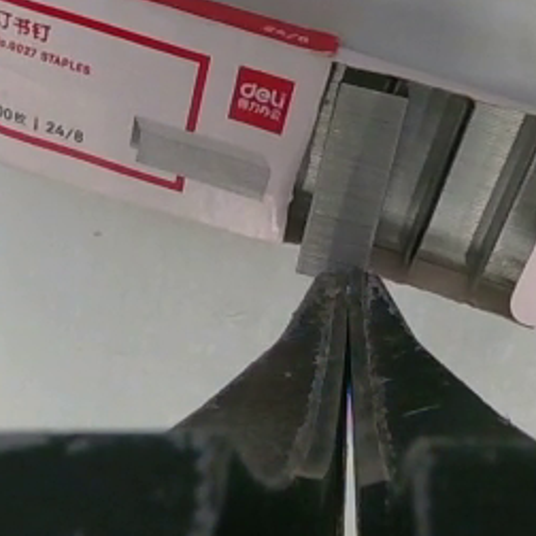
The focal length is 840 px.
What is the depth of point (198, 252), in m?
0.168
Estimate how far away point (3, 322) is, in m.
0.183
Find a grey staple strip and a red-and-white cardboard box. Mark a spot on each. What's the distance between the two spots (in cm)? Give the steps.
Grey staple strip: pixel (235, 169), depth ≈ 14.4 cm
Red-and-white cardboard box: pixel (75, 52), depth ≈ 14.0 cm
Difference across the image ≈ 3.3 cm
Depth difference = 14.4 − 14.0 = 0.4 cm
Total distance = √(difference across the image² + depth difference²) = √(3.3² + 0.4²) = 3.3 cm
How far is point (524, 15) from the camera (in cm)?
14.0
